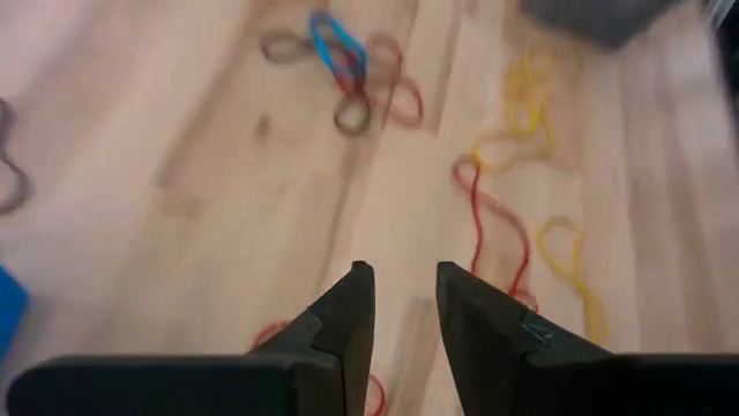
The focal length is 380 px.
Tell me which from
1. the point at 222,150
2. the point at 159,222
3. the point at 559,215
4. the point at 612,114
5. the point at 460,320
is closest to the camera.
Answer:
the point at 460,320

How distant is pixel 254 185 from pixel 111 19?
0.170 metres

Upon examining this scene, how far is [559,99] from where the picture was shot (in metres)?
0.351

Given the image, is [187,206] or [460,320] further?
[187,206]

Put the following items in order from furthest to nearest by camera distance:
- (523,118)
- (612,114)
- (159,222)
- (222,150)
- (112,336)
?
1. (612,114)
2. (523,118)
3. (222,150)
4. (159,222)
5. (112,336)

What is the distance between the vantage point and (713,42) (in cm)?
46.2

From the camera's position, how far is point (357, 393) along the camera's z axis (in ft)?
0.242

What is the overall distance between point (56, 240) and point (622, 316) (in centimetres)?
37.4

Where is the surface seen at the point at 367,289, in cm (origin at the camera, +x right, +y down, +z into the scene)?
(-0.1, 1.8, 8.7)

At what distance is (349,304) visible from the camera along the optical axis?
0.077 meters

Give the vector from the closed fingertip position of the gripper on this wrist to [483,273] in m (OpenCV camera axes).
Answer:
(0.067, 0.024, 0.152)

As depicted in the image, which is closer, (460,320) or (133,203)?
(460,320)

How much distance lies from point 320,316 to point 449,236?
206 mm

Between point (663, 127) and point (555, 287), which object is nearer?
point (555, 287)

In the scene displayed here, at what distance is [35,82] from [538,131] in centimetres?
37.6

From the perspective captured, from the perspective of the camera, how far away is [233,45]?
0.288 meters

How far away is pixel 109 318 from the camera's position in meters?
0.199

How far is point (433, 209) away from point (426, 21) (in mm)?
195

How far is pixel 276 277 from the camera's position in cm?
22.8

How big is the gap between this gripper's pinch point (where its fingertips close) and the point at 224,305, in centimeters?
14.6

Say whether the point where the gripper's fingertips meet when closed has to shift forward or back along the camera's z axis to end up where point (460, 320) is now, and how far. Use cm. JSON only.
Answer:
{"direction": "back", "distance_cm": 2.5}

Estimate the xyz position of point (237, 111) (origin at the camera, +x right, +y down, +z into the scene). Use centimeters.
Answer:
(-9.7, -7.1, 26.6)

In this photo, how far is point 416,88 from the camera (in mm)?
315

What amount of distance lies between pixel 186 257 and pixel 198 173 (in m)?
0.056

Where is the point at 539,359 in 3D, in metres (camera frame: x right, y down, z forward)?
(0.025, 0.022, 0.055)

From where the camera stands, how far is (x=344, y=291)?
8.4cm

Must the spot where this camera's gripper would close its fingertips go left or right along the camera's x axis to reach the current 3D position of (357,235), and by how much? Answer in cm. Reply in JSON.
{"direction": "left", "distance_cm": 2.0}
